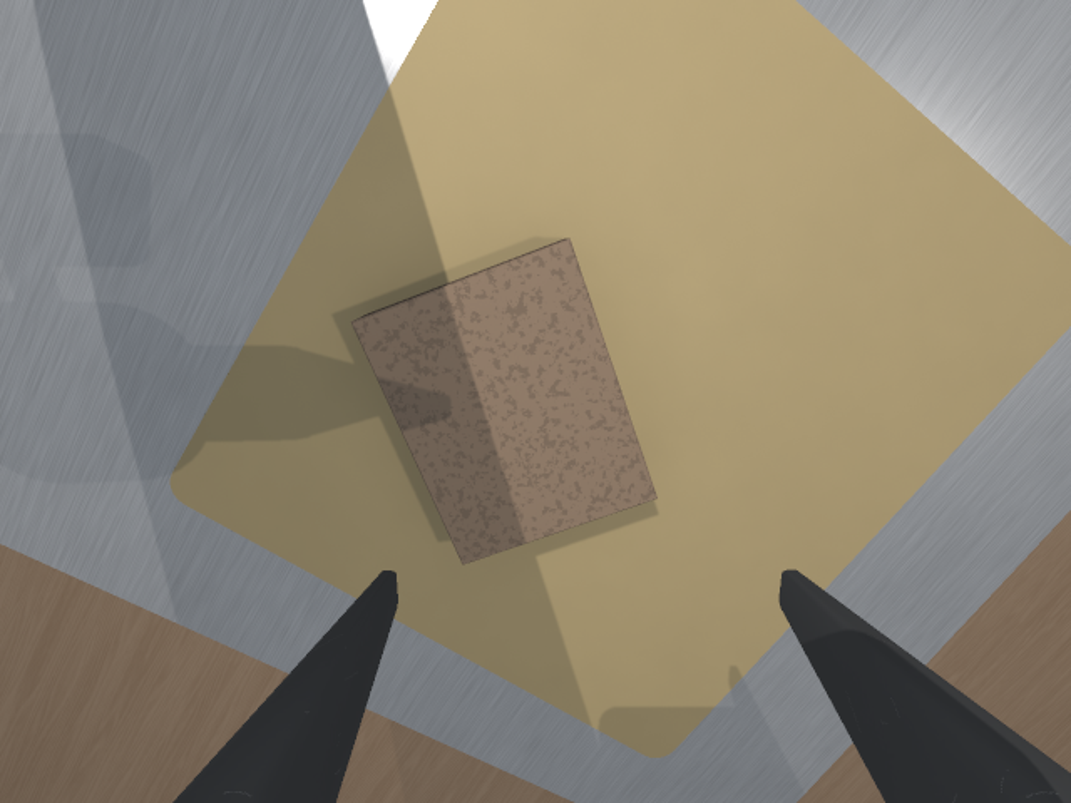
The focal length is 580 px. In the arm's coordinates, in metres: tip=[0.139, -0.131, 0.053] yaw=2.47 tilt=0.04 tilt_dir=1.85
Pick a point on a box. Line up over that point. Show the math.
Box: at (509, 402)
Where the gripper would land: (552, 399)
Error right in the image: about -0.019 m
Error up in the image: about -0.001 m
Image right, in the arm's axes = (cos(yaw), sin(yaw)) = (cos(2.47), sin(2.47)) = (-0.783, 0.622)
Image up, in the arm's axes = (-sin(yaw), cos(yaw)) = (-0.622, -0.783)
Move = error right * image right + error up * image up = -0.019 * (-0.783, 0.622) + (-0.001) * (-0.622, -0.783) = (0.015, -0.011) m
Target = tip + move = (0.139, -0.131) + (0.015, -0.011) = (0.154, -0.142) m
Distance to move = sqrt(0.015^2 + (-0.011)^2) = 0.019 m
Lined up before the move (within 0.02 m)? 0.019 < 0.02, so yes
